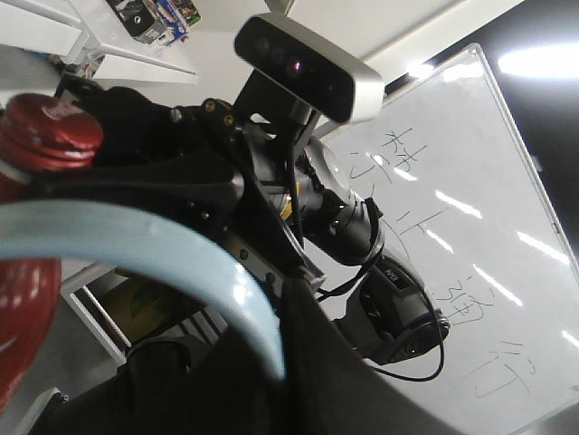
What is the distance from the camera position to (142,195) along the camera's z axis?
0.588 feet

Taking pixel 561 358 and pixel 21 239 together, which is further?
pixel 561 358

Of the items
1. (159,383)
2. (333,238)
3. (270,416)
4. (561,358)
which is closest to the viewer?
(270,416)

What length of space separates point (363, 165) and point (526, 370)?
2.638 feet

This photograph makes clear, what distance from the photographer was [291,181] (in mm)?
276

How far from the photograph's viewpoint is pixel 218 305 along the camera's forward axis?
0.080 metres

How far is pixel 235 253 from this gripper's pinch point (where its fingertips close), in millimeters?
90

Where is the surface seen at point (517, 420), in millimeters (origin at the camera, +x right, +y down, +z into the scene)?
(754, 687, 1373)

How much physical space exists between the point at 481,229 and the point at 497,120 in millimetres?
301

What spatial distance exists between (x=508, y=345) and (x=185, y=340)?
1.172 metres

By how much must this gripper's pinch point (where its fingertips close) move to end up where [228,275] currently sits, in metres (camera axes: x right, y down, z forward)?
(-0.009, -0.016, -0.037)

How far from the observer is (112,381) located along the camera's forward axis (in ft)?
1.533

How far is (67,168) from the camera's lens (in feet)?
0.503

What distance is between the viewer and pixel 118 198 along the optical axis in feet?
0.566

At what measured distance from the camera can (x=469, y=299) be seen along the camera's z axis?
4.248ft

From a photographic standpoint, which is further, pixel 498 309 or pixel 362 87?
pixel 498 309

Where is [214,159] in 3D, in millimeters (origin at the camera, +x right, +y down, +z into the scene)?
(-26, -17, 200)

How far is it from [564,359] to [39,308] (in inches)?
63.36

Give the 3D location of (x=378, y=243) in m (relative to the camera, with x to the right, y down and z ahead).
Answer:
(0.102, 0.044, 0.431)

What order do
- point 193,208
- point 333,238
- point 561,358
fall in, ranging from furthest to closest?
point 561,358
point 333,238
point 193,208

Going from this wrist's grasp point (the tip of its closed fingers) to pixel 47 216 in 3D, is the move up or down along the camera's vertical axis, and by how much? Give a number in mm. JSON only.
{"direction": "up", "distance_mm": 27}

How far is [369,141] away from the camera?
3.953 ft

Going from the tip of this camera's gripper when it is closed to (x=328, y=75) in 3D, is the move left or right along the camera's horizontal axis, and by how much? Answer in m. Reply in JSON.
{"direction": "right", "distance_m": 0.027}

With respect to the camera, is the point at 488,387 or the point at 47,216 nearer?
the point at 47,216

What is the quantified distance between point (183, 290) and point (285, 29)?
17.8cm

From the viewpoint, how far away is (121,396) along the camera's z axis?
17.45 inches

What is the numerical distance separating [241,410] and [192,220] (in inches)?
5.56
